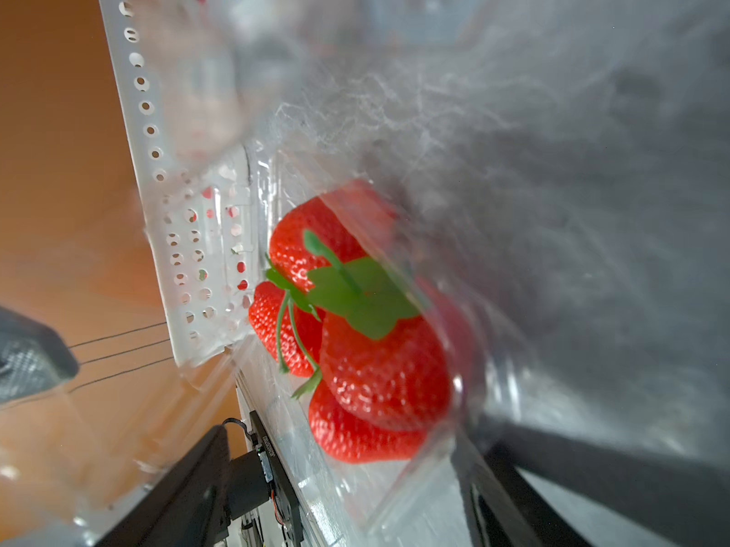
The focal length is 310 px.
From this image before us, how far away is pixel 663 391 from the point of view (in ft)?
0.18

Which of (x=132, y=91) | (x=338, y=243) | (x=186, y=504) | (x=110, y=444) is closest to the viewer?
(x=186, y=504)

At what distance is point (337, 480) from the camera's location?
20.5 centimetres

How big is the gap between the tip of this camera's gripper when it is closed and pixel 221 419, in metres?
0.73

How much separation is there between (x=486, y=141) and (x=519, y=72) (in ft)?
0.04

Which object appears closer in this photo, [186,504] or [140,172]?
[186,504]

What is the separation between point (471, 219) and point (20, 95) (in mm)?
714

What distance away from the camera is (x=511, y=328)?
0.08 metres

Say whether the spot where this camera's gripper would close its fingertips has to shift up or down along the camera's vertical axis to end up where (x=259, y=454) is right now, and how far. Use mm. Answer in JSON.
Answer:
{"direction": "down", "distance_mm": 182}

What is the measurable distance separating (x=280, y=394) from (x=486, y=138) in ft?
0.96

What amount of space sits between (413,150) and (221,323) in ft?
0.68

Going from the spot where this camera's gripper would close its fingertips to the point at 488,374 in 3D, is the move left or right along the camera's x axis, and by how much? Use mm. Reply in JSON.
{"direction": "right", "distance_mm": 39}

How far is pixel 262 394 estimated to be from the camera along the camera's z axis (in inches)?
15.53

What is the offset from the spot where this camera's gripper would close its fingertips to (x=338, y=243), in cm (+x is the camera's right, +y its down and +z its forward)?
(-0.3, -5.8, 0.6)

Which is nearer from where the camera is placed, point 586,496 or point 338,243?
point 586,496

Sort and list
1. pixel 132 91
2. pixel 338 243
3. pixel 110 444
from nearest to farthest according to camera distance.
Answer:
pixel 338 243 < pixel 132 91 < pixel 110 444

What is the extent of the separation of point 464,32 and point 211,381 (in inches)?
29.64

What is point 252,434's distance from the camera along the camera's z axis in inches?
18.45

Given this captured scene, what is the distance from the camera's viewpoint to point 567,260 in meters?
0.06

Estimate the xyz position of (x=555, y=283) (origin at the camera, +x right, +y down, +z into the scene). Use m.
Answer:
(0.039, 0.002, 0.067)

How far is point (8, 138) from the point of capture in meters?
0.44

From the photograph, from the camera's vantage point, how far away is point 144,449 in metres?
0.61

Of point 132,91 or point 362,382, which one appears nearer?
point 362,382

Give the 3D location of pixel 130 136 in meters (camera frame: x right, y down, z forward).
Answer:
(-0.161, -0.087, 0.197)

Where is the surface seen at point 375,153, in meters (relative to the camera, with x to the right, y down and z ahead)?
(0.003, -0.039, 0.107)

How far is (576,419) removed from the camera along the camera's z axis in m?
0.07

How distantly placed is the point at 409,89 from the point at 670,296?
0.242 ft
